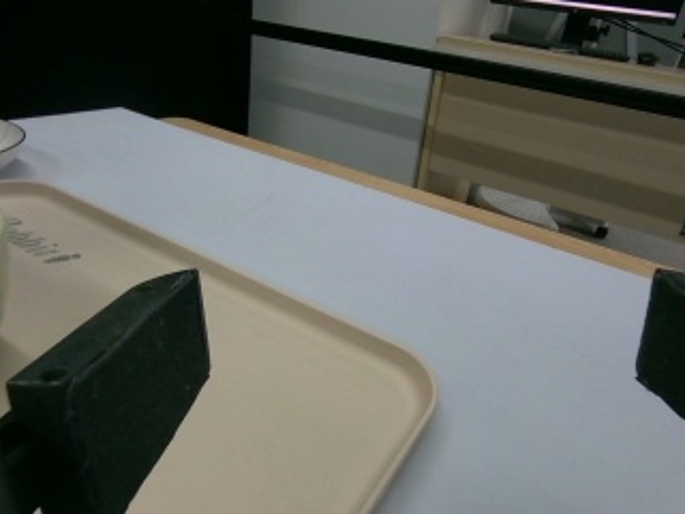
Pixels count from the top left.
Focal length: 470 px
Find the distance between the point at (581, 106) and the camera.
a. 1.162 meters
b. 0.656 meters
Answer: a
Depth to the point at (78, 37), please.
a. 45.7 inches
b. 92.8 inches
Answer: a
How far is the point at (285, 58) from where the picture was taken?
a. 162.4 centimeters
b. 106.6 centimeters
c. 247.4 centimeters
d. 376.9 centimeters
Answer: a
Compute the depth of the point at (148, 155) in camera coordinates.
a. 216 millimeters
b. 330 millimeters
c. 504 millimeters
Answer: c
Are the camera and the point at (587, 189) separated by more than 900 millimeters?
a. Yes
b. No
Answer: a
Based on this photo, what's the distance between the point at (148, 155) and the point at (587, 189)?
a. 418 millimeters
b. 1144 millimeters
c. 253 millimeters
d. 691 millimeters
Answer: b
